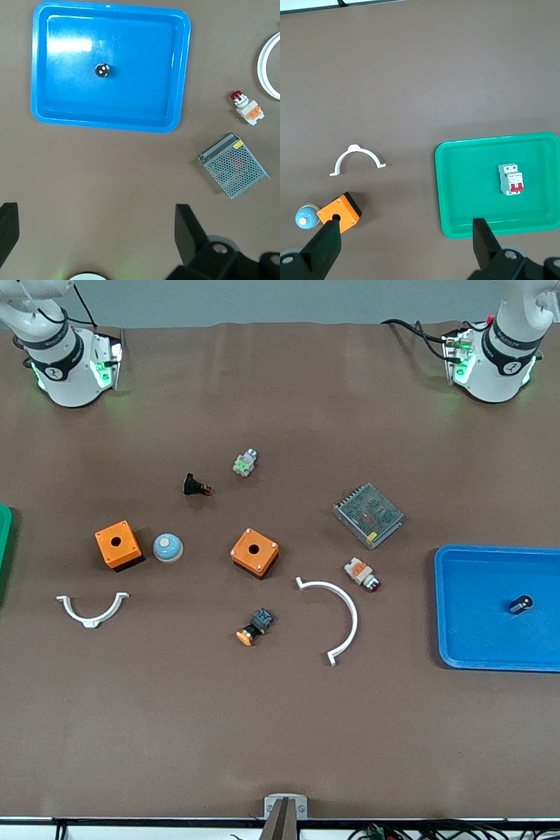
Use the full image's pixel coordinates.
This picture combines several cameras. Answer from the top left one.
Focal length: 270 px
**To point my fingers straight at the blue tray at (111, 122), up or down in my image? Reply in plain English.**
Up from the camera's view.

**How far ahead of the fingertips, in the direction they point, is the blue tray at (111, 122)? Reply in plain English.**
About 0.438 m.

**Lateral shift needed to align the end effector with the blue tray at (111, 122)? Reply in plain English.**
About 0.005 m to the right, I think.

